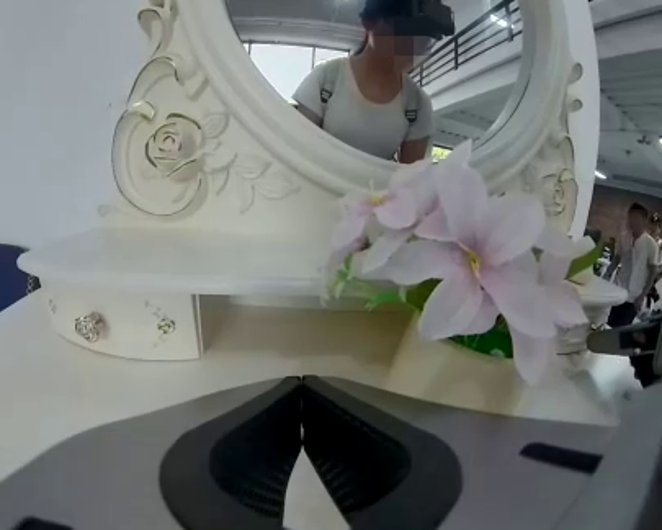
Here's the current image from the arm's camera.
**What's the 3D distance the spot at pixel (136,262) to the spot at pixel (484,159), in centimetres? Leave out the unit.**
37.1

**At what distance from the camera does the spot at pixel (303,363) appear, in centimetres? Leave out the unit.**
21.3

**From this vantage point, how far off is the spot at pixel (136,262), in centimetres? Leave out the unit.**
15.6

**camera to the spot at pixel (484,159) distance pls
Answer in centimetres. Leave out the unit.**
26.4

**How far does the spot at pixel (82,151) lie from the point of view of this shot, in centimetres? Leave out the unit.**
20.4

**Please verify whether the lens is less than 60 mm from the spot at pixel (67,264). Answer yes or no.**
no

